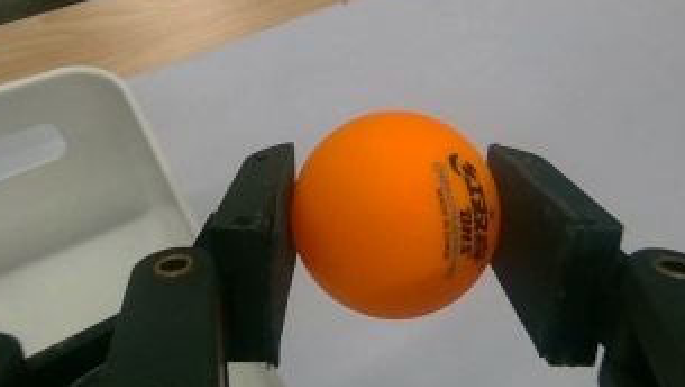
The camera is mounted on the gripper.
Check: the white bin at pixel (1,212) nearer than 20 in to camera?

Yes

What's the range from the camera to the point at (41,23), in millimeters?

337 mm

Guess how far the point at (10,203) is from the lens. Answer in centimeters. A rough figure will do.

20 cm

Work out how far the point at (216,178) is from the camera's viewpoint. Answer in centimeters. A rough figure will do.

28 cm

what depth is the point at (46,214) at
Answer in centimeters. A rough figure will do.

22 cm

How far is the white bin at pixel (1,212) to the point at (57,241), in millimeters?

33 mm

